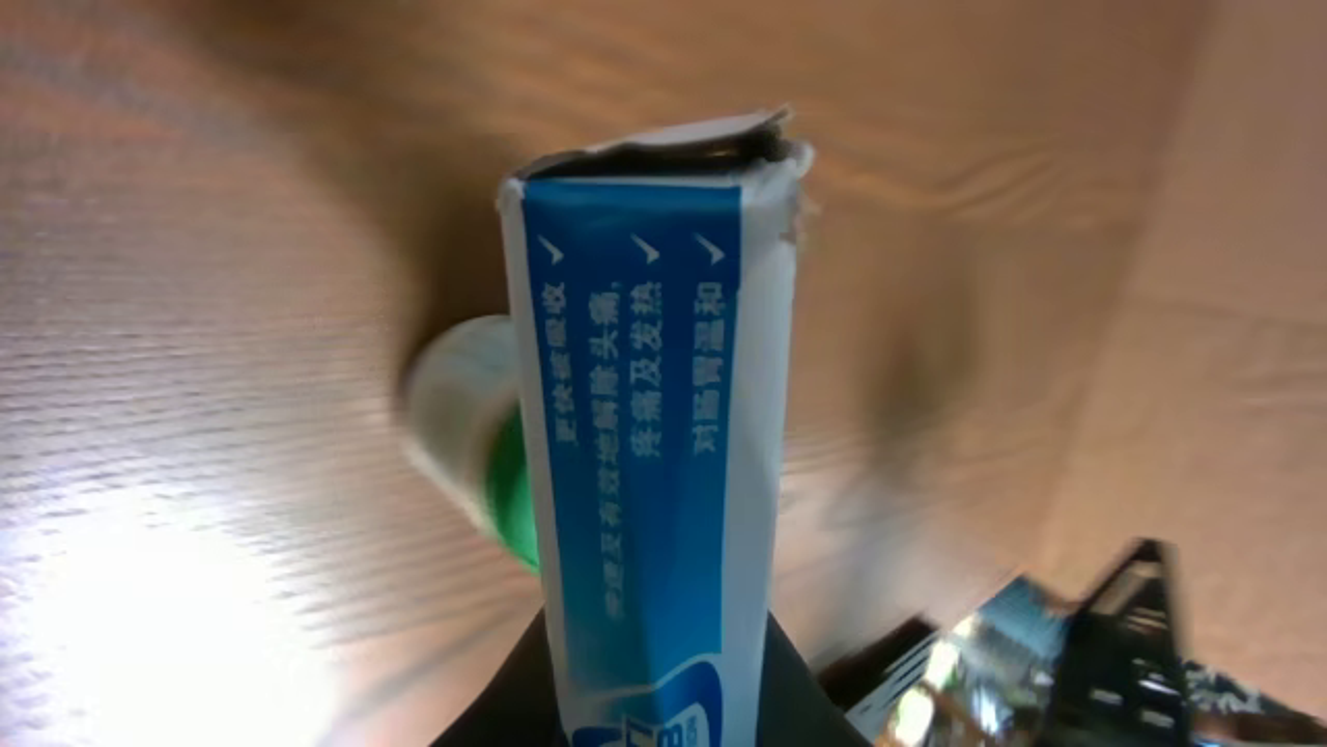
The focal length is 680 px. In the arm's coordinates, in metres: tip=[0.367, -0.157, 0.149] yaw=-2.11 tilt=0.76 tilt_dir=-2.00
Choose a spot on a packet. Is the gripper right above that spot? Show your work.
Packet: at (647, 218)
Where the gripper would land: (304, 340)
Offset right in the image ≈ -0.019 m, ignoring height (the point only appears right of the landing spot because of the viewpoint)
Offset up in the image ≈ 0.059 m
Image right, in the arm's axes = (cos(yaw), sin(yaw)) = (cos(-2.11), sin(-2.11)) = (-0.513, -0.858)
Image up, in the arm's axes = (-sin(yaw), cos(yaw)) = (0.858, -0.513)
Move = offset right × image right + offset up × image up = -0.019 × (-0.513, -0.858) + 0.059 × (0.858, -0.513) = (0.060, -0.014) m
Target = tip + move = (0.367, -0.157) + (0.060, -0.014) = (0.427, -0.171) m
Length of the move = √(0.060² + (-0.014)²) = 0.062 m
Lined up (within 0.02 m)? 0.062 ≥ 0.02, so no
